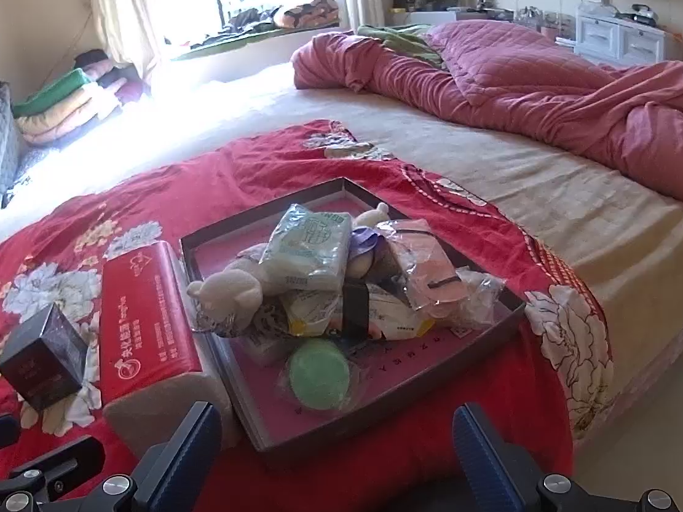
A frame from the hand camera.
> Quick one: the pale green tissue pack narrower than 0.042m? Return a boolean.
false
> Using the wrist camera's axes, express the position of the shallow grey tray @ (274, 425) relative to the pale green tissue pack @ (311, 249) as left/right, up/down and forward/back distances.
left by 0.027m, down by 0.123m, back by 0.004m
